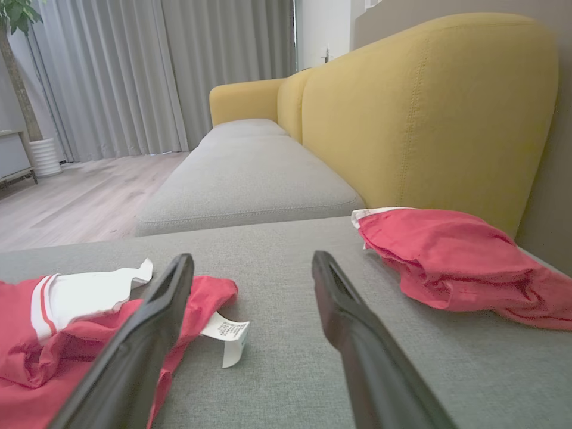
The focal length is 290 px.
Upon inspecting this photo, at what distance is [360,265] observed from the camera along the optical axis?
13.39 inches

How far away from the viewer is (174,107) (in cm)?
336.2

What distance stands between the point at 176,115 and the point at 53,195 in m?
1.729

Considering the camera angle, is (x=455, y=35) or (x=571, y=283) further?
(x=455, y=35)

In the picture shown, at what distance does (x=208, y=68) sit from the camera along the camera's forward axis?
3.326m

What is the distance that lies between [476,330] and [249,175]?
0.628 m

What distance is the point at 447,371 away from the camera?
21.4 centimetres

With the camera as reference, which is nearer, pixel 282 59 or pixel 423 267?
pixel 423 267

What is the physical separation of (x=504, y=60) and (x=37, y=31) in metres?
4.273

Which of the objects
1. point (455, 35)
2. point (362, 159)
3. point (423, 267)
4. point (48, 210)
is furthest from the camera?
point (48, 210)

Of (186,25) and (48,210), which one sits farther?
(186,25)

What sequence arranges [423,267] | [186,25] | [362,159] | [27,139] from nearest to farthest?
1. [423,267]
2. [362,159]
3. [27,139]
4. [186,25]

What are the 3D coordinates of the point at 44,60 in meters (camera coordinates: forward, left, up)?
(3.038, 2.693, 1.749)

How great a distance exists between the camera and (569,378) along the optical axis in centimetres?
21.1

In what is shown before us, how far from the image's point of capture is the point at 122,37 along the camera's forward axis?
3.099m

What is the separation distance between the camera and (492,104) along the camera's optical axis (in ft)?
1.877

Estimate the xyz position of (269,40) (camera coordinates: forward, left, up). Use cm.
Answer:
(332.3, 19.4, 189.3)

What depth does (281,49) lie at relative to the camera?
11.067ft

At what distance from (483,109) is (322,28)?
6.712 feet

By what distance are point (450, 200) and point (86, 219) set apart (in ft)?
5.720

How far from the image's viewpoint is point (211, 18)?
3171 mm

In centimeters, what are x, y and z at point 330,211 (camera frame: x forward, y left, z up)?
(66.0, -9.6, 0.5)

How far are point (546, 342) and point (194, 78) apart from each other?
3.724m
